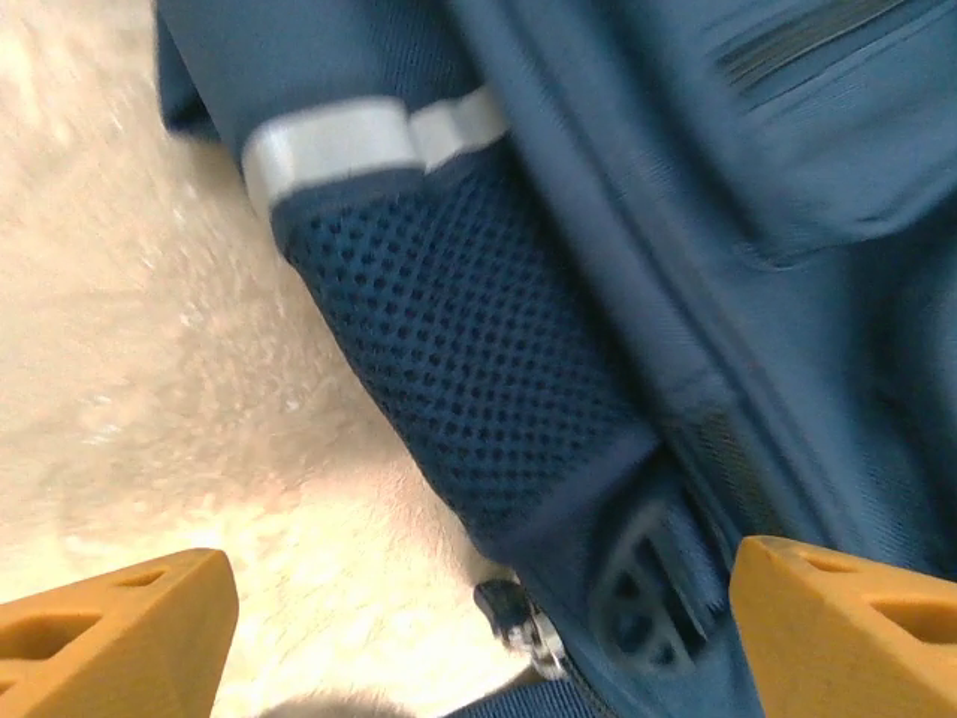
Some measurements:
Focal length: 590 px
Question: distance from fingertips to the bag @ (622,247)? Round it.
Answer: 2 in

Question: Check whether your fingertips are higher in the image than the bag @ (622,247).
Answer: no

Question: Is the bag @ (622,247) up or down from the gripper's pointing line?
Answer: up

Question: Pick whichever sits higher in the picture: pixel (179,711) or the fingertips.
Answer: the fingertips

